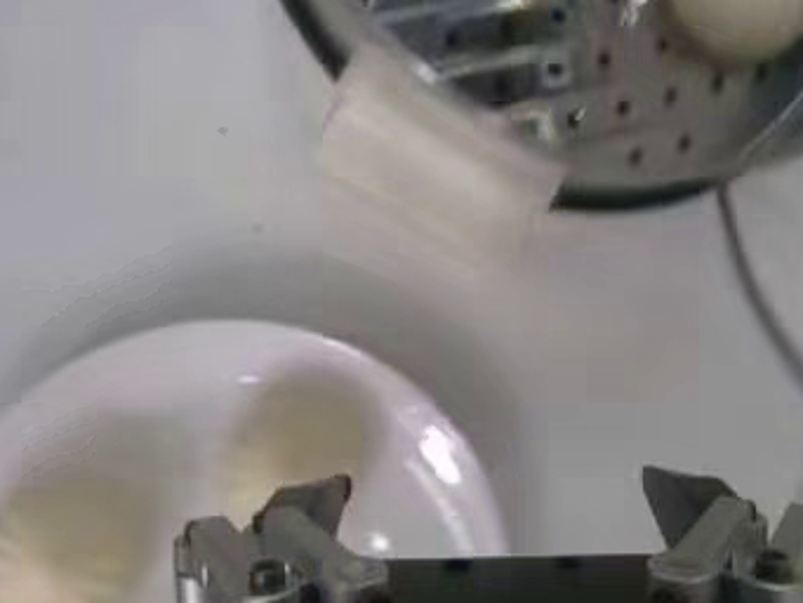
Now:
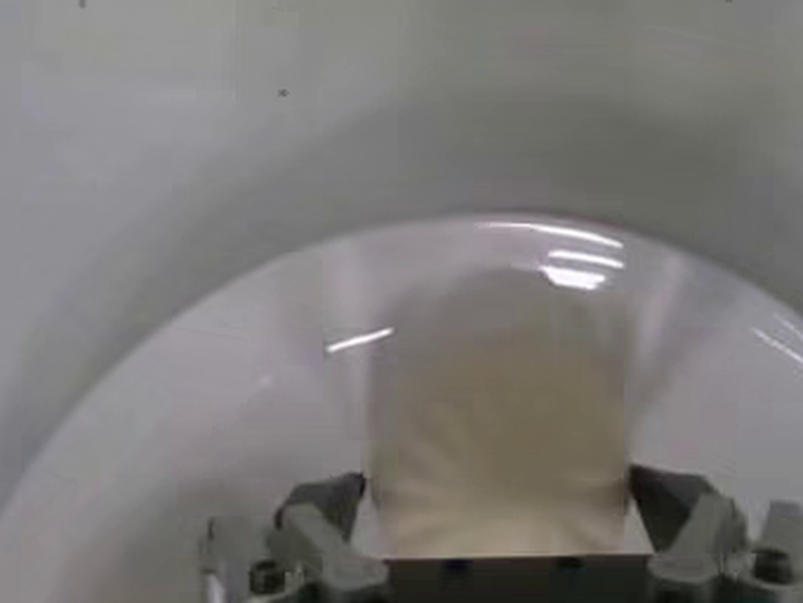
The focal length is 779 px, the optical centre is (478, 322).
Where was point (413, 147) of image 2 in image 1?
[316, 284]
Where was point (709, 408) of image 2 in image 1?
[412, 479]
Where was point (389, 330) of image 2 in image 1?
[264, 377]
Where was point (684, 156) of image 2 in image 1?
[455, 344]
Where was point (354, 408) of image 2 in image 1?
[228, 409]
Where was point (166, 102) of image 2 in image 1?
[194, 209]
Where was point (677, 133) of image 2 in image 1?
[456, 331]
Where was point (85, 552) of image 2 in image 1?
[55, 430]
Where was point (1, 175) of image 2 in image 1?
[88, 211]
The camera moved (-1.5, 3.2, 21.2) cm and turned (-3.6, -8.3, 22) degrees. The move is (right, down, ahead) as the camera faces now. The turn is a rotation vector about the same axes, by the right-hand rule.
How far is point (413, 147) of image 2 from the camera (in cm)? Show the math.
Same point in image 1: (316, 284)
Lens distortion: small
With the camera's turn undone = (316, 284) rotated by (3.6, 8.3, -22) degrees = (417, 278)
Disparity in y = 278 - 147 = 131 px
Pixels from centre = 278 - 322 = -44 px
Depth = (focal length * move down - pixels from centre * move ahead) / disparity = (779 * 3.2 - (-44) * 21.2) / 131 = (2492.8 - (-932.8)) / 131 = 3425.6 / 131 = 26.1 cm
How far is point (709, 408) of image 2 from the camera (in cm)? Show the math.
Same point in image 1: (412, 479)
Lens distortion: small
With the camera's turn undone = (412, 479) rotated by (3.6, 8.3, -22) degrees = (576, 422)
Disparity in x = 576 - 709 = -133 px
Pixels from centre = 576 - 478 = 98 px
Depth = (focal length * move right - pixels from centre * move ahead) / disparity = (779 * (-1.5) - 98 * 21.2) / (-133) = (-1168.5 - 2077.6) / (-133) = -3246.1 / (-133) = 24.4 cm
